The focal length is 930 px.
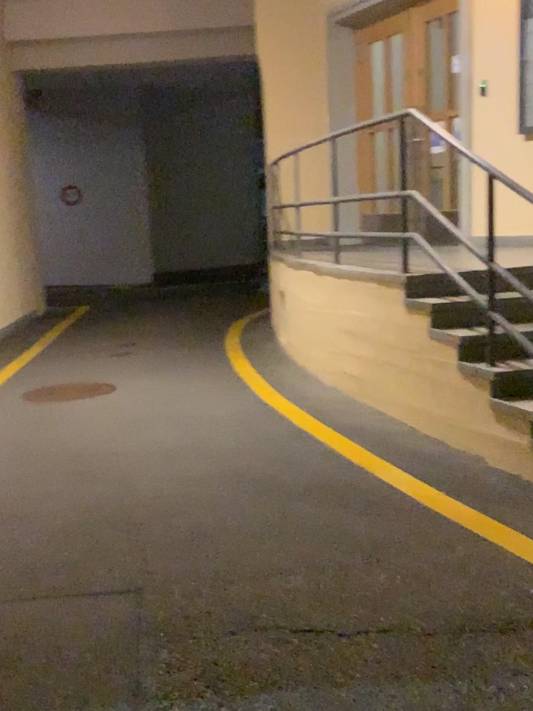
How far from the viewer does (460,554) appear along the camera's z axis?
12.0 feet

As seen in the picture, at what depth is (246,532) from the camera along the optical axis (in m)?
3.98

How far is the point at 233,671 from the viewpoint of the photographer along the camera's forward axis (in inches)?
112

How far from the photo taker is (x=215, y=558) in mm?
3699

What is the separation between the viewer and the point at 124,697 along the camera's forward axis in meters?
2.72

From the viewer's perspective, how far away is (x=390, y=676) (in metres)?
2.80

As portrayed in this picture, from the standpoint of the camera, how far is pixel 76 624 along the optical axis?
10.4 feet

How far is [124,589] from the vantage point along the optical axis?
3444mm

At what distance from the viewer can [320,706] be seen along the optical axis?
2.65 m
